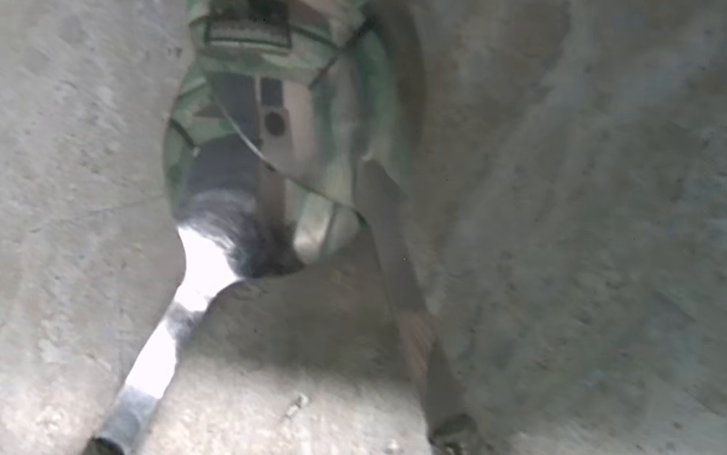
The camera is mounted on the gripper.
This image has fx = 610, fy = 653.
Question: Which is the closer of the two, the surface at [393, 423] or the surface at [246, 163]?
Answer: That's the surface at [246, 163].

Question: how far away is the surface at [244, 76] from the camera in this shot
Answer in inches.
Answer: About 3.7 in.

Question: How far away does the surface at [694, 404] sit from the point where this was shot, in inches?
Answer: About 5.0 in.

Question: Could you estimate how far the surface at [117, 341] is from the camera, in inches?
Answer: Around 4.7 in.

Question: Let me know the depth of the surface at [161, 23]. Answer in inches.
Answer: Close to 4.2 in.

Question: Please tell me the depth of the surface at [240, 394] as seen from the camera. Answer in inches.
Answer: 4.8 in, roughly.

